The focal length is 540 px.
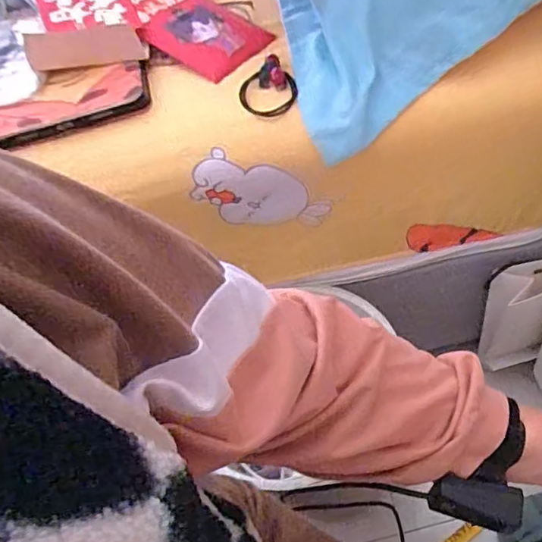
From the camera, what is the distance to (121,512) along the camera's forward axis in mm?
167

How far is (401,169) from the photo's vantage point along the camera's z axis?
53.7 cm

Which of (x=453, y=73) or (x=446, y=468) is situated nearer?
(x=446, y=468)

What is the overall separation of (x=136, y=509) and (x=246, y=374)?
107mm

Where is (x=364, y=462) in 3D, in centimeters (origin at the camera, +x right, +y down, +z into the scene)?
(6.7, 13.7, 36.2)

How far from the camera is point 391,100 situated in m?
0.509

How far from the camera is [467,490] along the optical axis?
0.371 metres

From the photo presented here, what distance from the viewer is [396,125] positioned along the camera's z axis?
1.660 ft

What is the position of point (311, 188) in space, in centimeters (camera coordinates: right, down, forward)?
(4.7, -8.1, 56.0)

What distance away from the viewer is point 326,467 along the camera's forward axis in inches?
14.65

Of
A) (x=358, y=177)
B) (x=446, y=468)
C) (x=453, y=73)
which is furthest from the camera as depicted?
(x=358, y=177)

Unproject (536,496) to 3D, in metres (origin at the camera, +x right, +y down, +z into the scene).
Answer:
(0.371, 0.317, 0.660)

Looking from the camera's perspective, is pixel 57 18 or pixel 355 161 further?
pixel 57 18

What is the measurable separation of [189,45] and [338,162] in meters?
0.195

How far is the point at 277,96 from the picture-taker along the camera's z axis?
543mm

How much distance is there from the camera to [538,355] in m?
0.715

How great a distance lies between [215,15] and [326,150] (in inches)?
8.18

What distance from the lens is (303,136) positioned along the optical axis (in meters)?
0.530

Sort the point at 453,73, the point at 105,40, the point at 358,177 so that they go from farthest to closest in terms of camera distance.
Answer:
1. the point at 105,40
2. the point at 358,177
3. the point at 453,73

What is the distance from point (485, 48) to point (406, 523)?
0.595m

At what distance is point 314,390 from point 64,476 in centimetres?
17.4

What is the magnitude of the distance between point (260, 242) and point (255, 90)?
15.4 centimetres

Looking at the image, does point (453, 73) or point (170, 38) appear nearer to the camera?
point (453, 73)
